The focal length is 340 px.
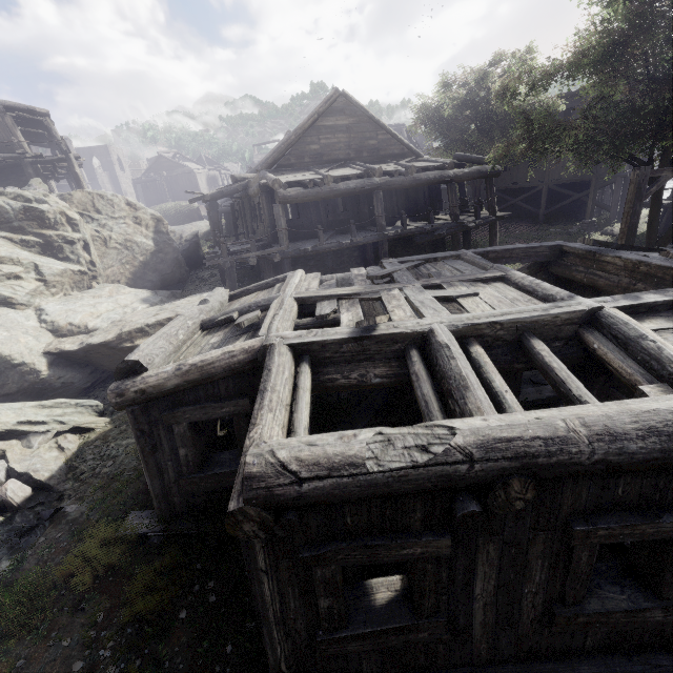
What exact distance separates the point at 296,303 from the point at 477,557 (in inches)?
188

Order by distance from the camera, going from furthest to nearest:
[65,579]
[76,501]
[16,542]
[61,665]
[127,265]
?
[127,265], [76,501], [16,542], [65,579], [61,665]

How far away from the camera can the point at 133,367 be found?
4.96 meters

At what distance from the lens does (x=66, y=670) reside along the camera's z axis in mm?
4246

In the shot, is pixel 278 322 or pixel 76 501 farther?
pixel 76 501

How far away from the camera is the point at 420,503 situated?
9.34 feet

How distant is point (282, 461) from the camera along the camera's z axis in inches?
109

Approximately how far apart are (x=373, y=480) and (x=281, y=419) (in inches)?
51.8

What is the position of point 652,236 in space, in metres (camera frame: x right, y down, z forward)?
(13.44, -4.27, 14.31)

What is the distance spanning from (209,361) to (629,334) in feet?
17.7

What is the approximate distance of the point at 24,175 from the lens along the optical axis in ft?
68.9

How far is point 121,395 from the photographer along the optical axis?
4.89 m

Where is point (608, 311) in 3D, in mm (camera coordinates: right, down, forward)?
(3572, -325, 4422)

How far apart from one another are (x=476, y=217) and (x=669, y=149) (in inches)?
278

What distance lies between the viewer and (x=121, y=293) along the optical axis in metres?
15.0

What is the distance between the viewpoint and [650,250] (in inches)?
289

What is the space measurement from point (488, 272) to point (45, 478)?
9860mm

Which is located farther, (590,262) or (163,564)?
(590,262)

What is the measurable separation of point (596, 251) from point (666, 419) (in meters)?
6.19

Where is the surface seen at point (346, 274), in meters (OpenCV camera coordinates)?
(0.25, -1.56, 8.55)

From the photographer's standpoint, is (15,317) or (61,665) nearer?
(61,665)

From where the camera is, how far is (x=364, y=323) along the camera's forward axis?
4488 mm

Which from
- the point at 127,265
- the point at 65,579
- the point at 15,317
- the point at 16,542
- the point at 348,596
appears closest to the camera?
the point at 348,596
